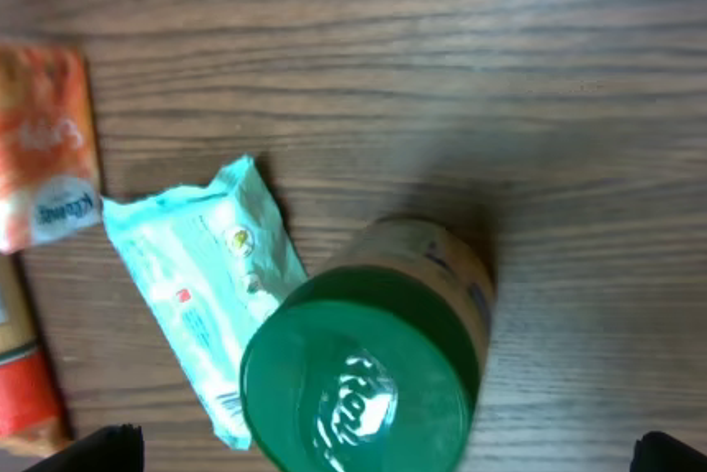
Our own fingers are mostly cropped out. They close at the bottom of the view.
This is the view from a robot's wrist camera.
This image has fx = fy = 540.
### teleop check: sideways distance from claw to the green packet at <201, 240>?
Left 7 cm.

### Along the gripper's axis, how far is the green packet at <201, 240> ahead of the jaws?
12 cm.

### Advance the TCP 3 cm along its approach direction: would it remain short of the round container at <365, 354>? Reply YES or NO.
YES.

